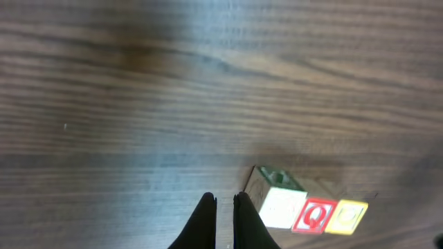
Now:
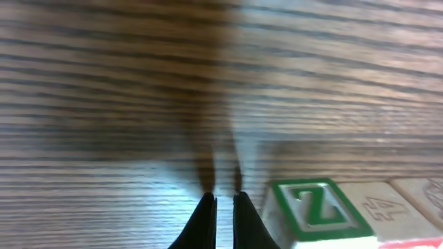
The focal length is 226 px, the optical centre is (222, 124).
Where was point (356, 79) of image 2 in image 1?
[279, 127]
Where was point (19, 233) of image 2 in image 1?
[92, 221]
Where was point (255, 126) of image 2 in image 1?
[231, 151]
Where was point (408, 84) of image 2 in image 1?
[305, 129]
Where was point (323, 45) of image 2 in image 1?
[262, 112]
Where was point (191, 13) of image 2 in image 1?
[203, 101]
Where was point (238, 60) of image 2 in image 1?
[223, 120]
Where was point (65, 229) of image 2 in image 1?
[119, 218]
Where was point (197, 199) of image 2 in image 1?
[200, 196]
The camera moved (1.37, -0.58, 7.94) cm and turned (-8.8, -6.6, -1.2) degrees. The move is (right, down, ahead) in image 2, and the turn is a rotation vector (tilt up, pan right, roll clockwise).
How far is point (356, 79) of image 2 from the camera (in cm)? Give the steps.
Same point in image 1: (279, 127)
Lens distortion: small
With the camera's turn undone = (279, 127) rotated by (8.8, 6.6, 1.2) degrees = (309, 93)
Parallax in x = 309 − 356 = -47 px
Pixels from centre = 309 − 222 = 87 px
Depth = (focal length × move right − pixels from centre × move ahead) ÷ parallax = (226 × 1.37 − 87 × 7.94) ÷ (-47) = (309.62 − 690.78) ÷ (-47) = -381.16 ÷ (-47) = 8.1 cm
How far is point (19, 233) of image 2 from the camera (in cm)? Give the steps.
Same point in image 1: (92, 221)
Lens distortion: small
With the camera's turn undone = (92, 221) rotated by (8.8, 6.6, 1.2) degrees = (128, 176)
Parallax in x = 128 − 19 = 109 px
Pixels from centre = 128 − 222 = -94 px
Depth = (focal length × move right − pixels from centre × move ahead) ÷ parallax = (226 × 1.37 − (-94) × 7.94) ÷ 109 = (309.62 − (-746.36)) ÷ 109 = 1055.98 ÷ 109 = 9.7 cm
